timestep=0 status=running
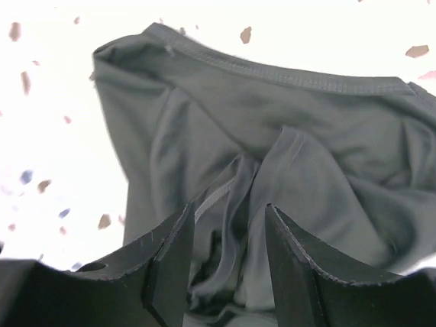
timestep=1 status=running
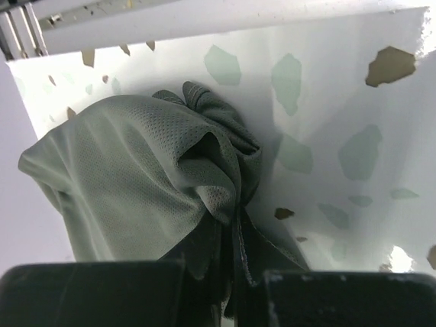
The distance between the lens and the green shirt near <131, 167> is sixteen centimetres.
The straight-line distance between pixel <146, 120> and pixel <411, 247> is twelve centimetres.
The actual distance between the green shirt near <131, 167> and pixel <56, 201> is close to thirteen centimetres.
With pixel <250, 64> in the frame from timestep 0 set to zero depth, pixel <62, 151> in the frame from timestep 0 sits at six centimetres.
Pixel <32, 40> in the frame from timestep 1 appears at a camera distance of twenty-four centimetres.
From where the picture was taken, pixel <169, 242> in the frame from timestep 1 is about sixteen centimetres away.
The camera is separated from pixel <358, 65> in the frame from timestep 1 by nine centimetres.
